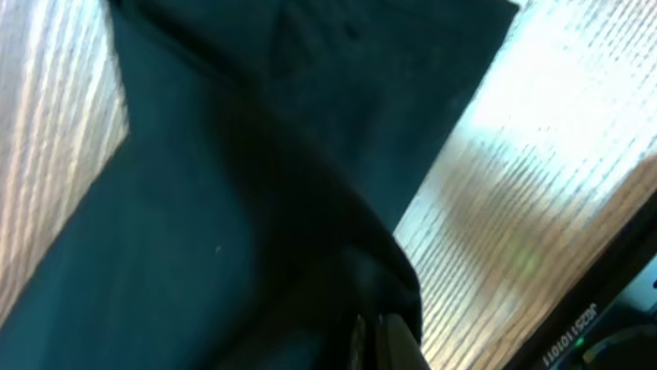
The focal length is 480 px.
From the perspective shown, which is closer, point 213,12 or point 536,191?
point 213,12

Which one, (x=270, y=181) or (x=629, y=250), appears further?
(x=629, y=250)

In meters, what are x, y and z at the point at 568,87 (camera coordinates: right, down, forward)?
(0.108, -0.044, 0.203)

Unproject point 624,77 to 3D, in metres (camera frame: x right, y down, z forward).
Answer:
(0.134, -0.049, 0.202)

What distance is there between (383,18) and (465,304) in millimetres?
163

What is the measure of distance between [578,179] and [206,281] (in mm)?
190

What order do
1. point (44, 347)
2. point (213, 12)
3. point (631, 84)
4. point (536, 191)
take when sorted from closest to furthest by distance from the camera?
1. point (213, 12)
2. point (631, 84)
3. point (536, 191)
4. point (44, 347)

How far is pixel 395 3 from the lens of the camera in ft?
0.60

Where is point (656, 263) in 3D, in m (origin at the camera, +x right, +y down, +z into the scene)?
(0.161, 0.039, 0.222)

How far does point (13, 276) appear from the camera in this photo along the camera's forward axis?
23.7 centimetres

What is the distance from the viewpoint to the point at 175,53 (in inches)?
7.38

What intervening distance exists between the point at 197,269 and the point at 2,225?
0.09 m

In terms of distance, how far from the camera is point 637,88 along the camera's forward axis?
20.5 centimetres

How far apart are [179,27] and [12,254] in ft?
0.44

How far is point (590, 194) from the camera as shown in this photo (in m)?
0.23

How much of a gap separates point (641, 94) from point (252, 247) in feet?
0.64

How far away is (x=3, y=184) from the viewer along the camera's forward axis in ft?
0.70

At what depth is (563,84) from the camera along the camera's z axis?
20.3 cm

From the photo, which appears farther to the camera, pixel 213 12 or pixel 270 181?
pixel 270 181

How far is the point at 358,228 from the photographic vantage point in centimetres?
22.4

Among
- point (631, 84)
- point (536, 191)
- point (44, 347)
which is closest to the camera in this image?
point (631, 84)

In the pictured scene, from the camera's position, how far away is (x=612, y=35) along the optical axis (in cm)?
19.3
